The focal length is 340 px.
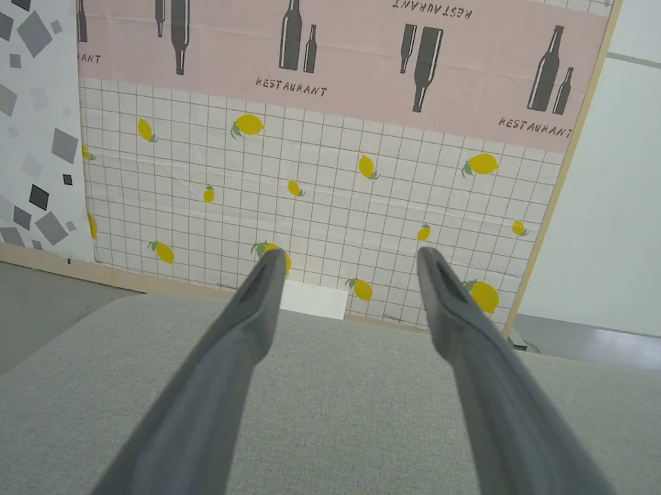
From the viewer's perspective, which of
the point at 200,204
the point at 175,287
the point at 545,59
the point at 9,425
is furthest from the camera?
the point at 175,287

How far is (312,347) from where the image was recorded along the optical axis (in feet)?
1.25

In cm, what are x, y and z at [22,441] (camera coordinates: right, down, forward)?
(-22.4, 14.2, 24.1)

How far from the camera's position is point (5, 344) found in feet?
2.75

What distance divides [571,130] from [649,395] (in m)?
0.64

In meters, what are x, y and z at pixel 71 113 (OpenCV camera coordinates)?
(-0.712, -0.369, 0.904)

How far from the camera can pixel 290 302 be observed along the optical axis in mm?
908

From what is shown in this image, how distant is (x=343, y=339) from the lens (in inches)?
15.74

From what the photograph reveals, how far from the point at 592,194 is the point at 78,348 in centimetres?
125.5

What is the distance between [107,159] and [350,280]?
76.7 cm

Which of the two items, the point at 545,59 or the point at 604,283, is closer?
the point at 545,59

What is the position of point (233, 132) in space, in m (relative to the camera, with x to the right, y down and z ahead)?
(-0.255, -0.302, 0.875)

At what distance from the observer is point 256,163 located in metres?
0.90

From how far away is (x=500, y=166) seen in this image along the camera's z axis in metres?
0.82

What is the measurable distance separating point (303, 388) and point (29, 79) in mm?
1140

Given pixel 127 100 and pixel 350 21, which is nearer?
pixel 350 21

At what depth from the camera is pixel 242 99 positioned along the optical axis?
0.84 metres

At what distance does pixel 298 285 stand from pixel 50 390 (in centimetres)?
71.3

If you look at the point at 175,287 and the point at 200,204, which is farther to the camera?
the point at 175,287

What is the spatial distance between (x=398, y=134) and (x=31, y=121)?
1.02m

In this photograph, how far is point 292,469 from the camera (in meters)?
0.24

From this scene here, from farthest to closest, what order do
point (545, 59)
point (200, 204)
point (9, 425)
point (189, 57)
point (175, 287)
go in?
point (175, 287)
point (200, 204)
point (189, 57)
point (545, 59)
point (9, 425)

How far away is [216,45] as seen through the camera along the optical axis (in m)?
0.80
